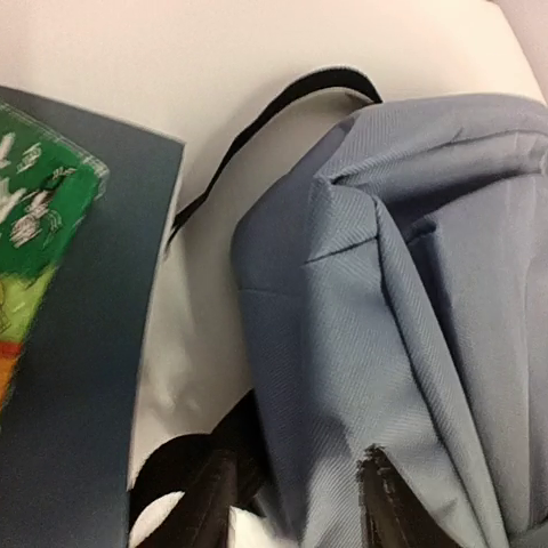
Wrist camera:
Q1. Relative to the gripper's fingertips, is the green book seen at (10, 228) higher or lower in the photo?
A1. Higher.

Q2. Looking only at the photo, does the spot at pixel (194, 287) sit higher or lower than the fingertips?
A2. Higher.

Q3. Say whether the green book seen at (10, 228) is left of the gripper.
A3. Yep.

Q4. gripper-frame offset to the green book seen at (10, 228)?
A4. Left 6.9 cm; up 6.4 cm; forward 0.8 cm.

